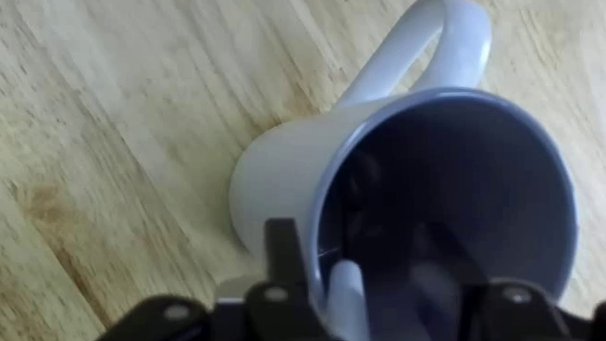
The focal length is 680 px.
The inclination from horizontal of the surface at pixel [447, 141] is 89°.
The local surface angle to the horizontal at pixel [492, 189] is 87°.
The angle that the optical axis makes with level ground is 70°.
